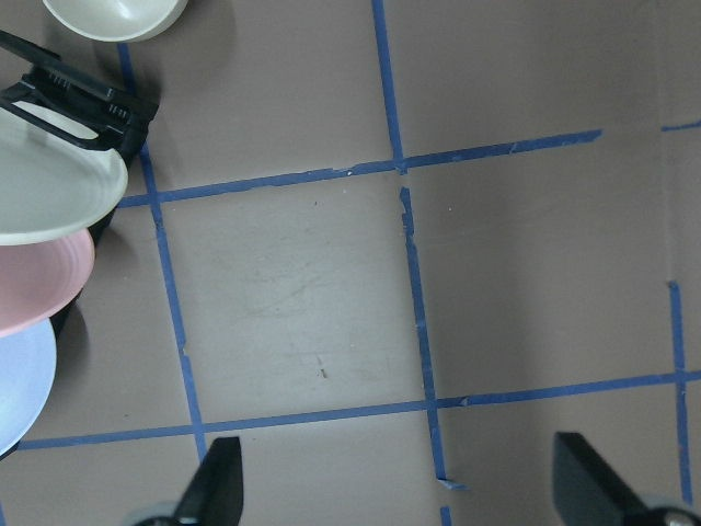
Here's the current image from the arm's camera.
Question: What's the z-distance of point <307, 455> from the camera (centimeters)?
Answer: approximately 53.9 cm

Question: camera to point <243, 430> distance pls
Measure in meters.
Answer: approximately 0.538 m

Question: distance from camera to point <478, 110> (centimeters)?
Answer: approximately 47.1 cm

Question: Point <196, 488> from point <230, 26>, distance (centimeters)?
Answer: approximately 45.0 cm

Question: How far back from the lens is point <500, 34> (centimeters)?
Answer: approximately 45.9 cm

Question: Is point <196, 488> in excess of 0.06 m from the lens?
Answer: yep

